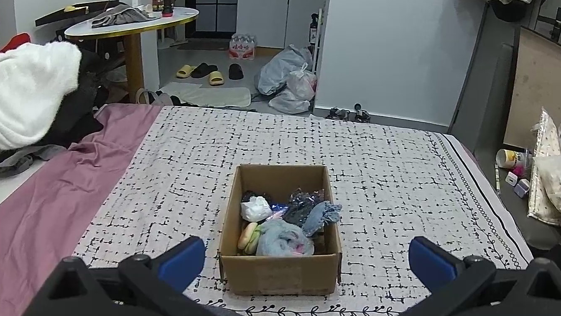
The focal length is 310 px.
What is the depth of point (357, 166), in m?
0.727
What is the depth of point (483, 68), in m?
1.510
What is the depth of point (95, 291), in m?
0.063
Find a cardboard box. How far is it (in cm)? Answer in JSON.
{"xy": [250, 275], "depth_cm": 38.0}
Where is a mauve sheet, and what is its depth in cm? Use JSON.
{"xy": [69, 205], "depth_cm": 50.5}
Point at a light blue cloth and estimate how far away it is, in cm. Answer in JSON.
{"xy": [325, 213], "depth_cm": 43.3}
